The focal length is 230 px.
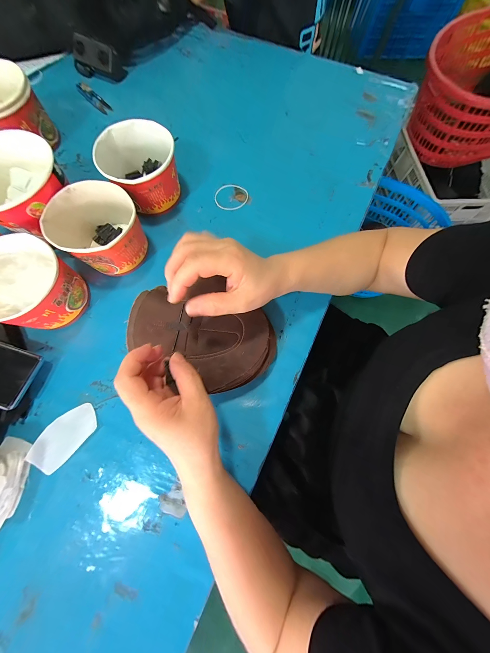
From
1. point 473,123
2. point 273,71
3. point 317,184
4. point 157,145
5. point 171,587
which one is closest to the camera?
point 171,587

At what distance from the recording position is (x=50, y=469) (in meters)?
0.296

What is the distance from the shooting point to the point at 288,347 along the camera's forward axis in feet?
1.125

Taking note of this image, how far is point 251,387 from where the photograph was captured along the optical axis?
1.062ft

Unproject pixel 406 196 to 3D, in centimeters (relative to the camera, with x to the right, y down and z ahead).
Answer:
(68.9, -55.7, 97.5)

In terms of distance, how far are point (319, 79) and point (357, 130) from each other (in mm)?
161

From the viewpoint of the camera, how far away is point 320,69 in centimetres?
50.4

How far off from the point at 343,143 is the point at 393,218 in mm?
790

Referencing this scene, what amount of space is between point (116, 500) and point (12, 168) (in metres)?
0.489

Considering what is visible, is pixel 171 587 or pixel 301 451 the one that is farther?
pixel 301 451

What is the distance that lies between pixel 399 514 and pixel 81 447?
1.185ft

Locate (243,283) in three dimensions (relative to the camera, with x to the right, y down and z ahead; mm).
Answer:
(-1, -42, 224)

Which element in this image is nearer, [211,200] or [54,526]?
[54,526]

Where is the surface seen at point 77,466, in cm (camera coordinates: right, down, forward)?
(-21.7, 18.2, 29.7)

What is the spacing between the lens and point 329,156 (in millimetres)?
445

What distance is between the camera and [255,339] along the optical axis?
29.3 centimetres

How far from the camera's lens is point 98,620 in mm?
260

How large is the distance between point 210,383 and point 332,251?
23.0 centimetres

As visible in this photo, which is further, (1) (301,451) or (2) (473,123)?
(2) (473,123)

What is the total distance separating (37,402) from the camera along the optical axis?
31.9 cm

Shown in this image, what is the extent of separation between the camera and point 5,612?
0.258m

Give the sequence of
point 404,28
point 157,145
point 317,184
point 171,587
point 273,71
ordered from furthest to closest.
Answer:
1. point 404,28
2. point 273,71
3. point 317,184
4. point 157,145
5. point 171,587

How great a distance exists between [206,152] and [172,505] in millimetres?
589
